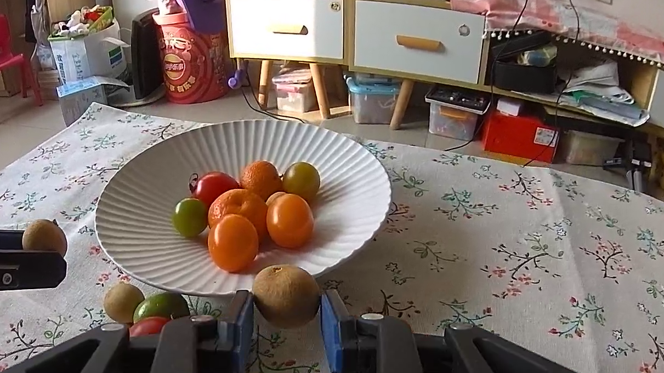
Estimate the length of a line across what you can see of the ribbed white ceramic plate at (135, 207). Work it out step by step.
Physical span: about 20.6 cm
Opposite edges: (97, 236), (385, 174)
Apparent span = sqrt((385 - 97)^2 + (236 - 174)^2) = 295 px
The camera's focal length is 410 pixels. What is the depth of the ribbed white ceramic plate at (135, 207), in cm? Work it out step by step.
Depth = focal length * physical span / apparent span = 410 * 20.6 / 295 = 28.6 cm
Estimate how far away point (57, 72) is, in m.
1.572
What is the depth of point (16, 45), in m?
1.667
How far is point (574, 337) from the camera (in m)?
0.200
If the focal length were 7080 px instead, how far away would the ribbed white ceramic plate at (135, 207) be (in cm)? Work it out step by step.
Depth = focal length * physical span / apparent span = 7080 * 20.6 / 295 = 494.4 cm
